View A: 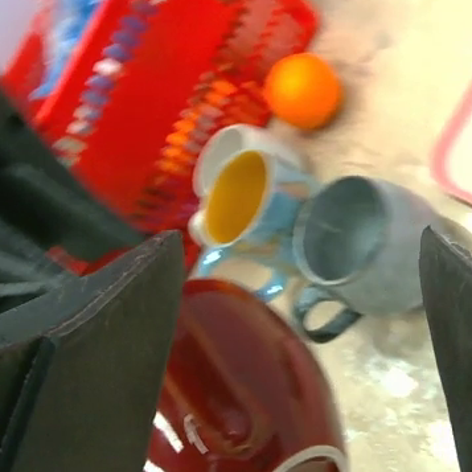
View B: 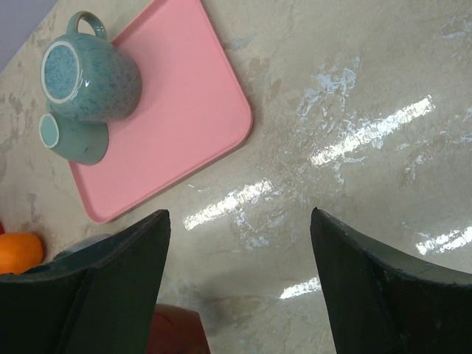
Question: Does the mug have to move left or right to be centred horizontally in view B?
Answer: Right

